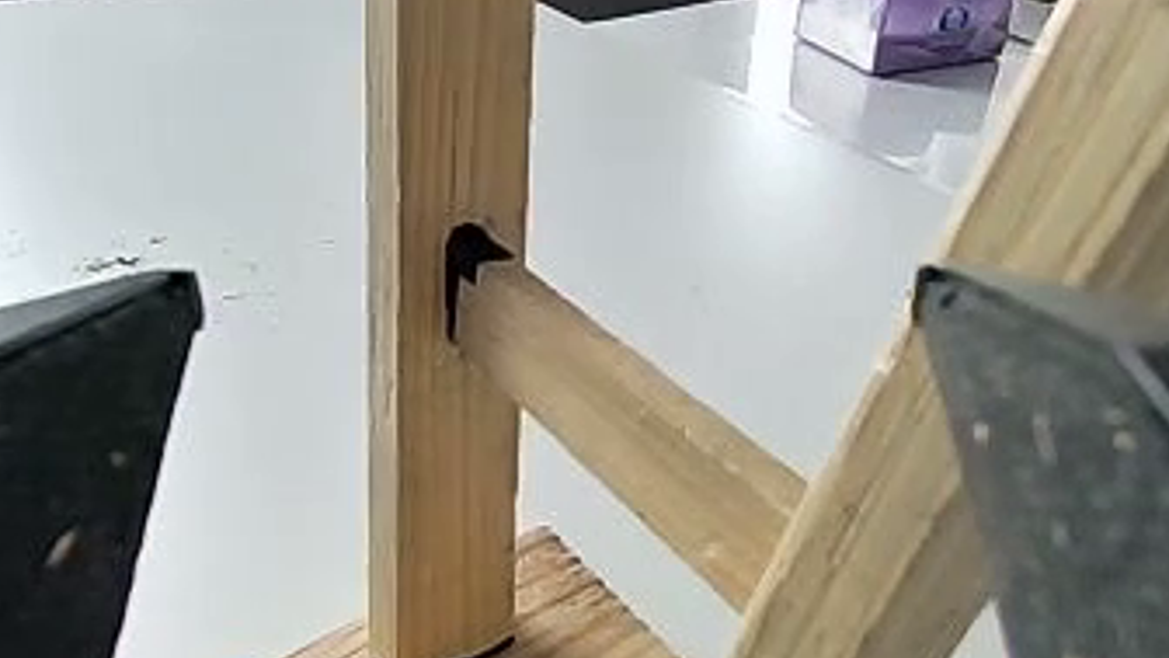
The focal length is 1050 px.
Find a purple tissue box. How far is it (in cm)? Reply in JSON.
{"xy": [902, 15], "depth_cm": 72.0}
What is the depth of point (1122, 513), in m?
0.07
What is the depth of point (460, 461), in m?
0.23
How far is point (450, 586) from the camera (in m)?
0.24
